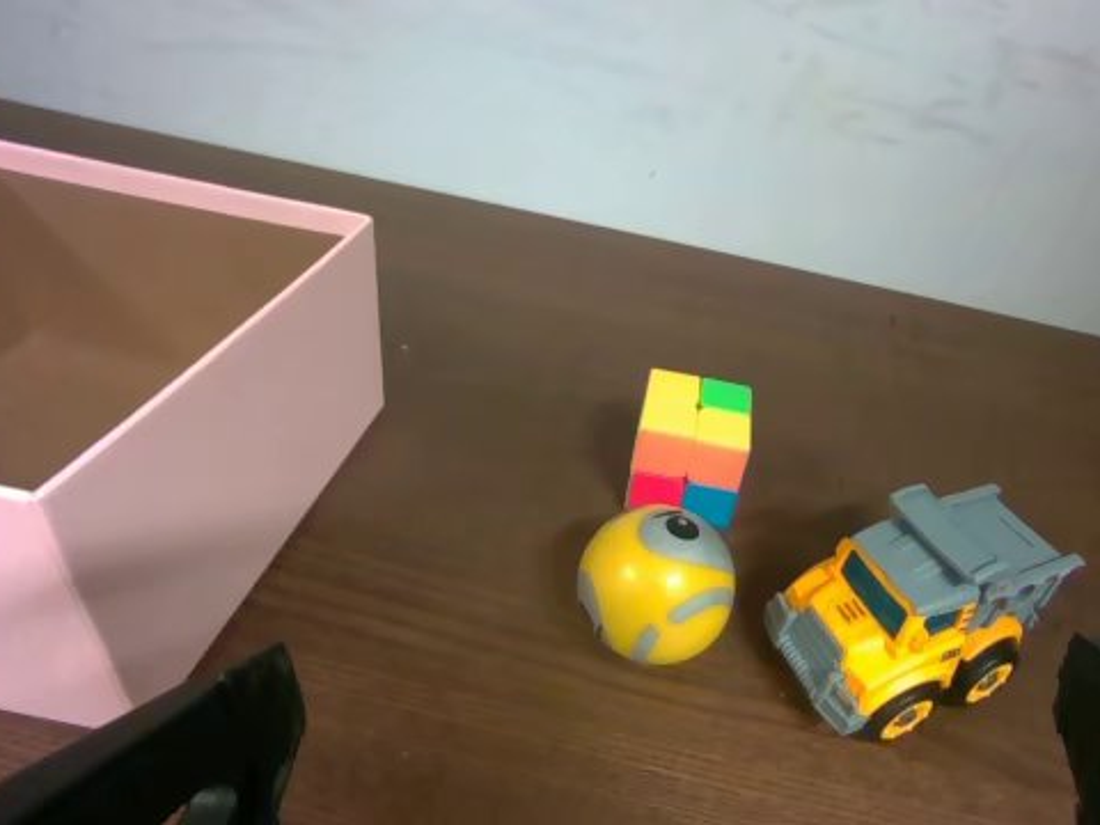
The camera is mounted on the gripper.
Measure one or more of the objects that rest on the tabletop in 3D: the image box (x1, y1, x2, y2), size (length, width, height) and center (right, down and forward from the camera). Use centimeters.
- yellow toy dump truck: [765, 486, 1084, 740], [9.5, 5.8, 6.6], [13.5, 7.7, 26.2] cm
- yellow ball: [578, 506, 736, 665], [5.3, 3.7, 5.7], [3.6, 7.0, 26.6] cm

